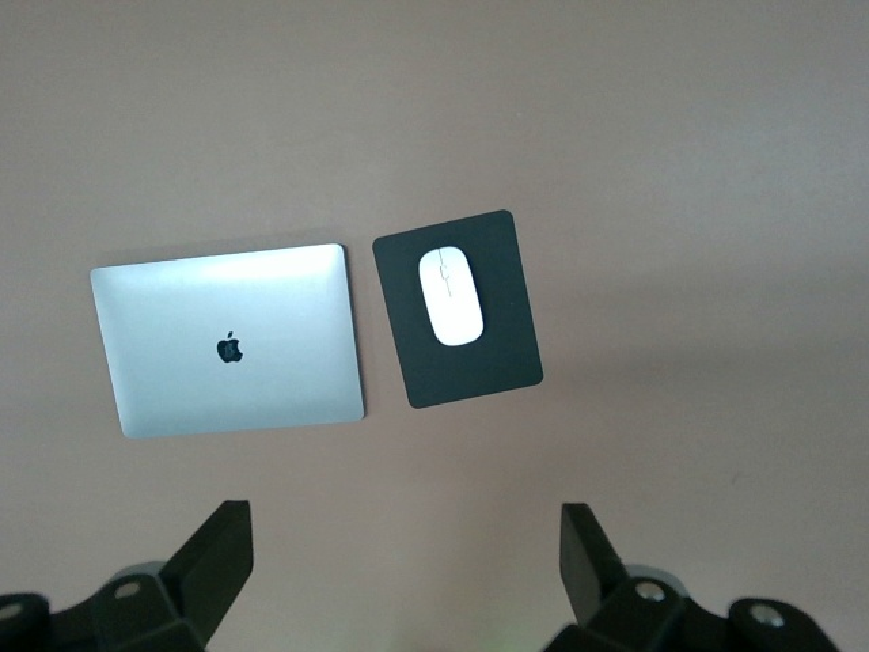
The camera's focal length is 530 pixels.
The approach depth from the fingertips to the mouse at x=452, y=295 is about 43.6 cm.
The mouse at x=452, y=295 lies to the gripper's right.
In the gripper's frame, the mouse at x=452, y=295 sits relative to its pointing line, up or down, at 6.5 cm up.
